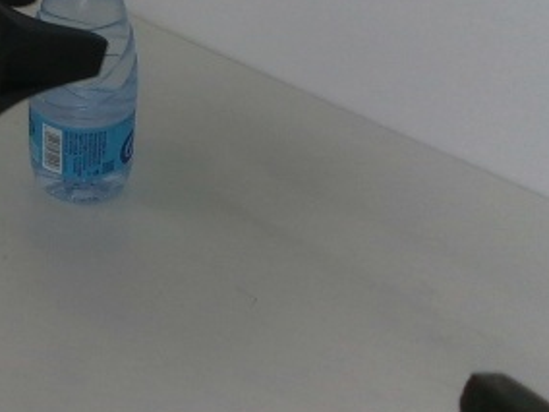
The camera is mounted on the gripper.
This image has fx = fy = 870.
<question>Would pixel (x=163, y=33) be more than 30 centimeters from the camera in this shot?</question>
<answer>Yes</answer>
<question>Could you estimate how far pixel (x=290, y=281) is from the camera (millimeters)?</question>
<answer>Approximately 517 millimeters</answer>
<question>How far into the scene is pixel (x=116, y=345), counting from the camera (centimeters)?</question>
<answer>Approximately 45.7 centimeters</answer>
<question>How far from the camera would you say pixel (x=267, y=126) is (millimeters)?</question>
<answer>Approximately 634 millimeters</answer>
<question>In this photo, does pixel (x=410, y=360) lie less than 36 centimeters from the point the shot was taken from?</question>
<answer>No</answer>
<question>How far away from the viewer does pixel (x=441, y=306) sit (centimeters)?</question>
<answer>Approximately 52.4 centimeters</answer>
